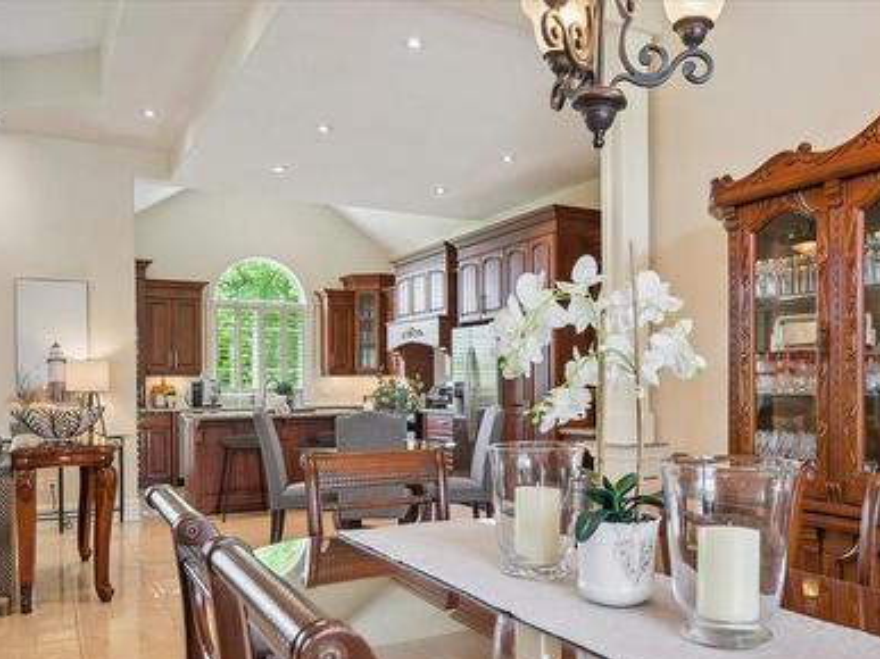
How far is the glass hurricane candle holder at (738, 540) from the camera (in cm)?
118.8
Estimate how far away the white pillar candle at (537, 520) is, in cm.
155.1
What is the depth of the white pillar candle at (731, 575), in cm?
115.8
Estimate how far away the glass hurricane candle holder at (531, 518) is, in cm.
155.3
